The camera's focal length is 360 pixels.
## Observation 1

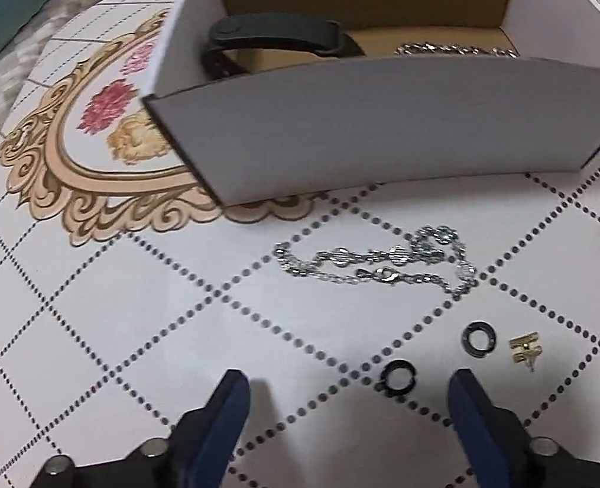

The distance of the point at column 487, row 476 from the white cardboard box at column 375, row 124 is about 11 centimeters.
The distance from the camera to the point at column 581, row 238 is 13 centimeters.
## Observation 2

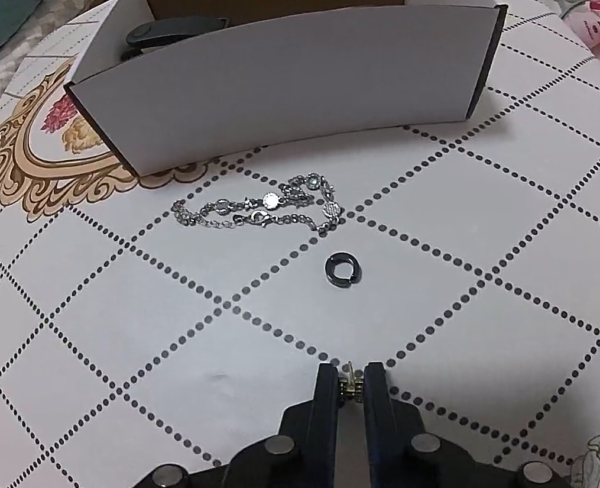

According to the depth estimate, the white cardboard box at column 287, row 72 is 13 centimeters from the camera.
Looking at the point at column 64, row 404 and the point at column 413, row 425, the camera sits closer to the point at column 413, row 425.
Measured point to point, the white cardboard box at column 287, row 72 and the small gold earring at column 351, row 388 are 12 centimeters apart.
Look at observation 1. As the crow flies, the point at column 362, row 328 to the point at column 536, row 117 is 10 centimeters.
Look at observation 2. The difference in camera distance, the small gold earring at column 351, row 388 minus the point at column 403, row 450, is 5 centimeters.
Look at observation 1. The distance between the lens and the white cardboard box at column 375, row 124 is 11 centimeters.
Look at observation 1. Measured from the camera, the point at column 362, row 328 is 13 centimeters away.
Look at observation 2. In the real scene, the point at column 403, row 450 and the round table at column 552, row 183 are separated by 15 centimeters, point to point.
